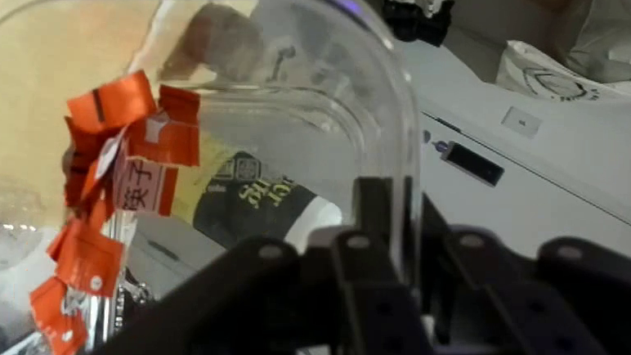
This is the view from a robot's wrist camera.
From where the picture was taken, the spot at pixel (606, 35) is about 1.55 m away.
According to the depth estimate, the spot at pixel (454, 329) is 0.12 m from the camera.
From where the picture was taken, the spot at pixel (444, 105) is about 2.21 m away.
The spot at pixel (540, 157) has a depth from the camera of 2.19 m.
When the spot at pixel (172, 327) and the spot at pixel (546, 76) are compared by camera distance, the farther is the spot at pixel (546, 76).
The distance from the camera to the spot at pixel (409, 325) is 0.09 m.
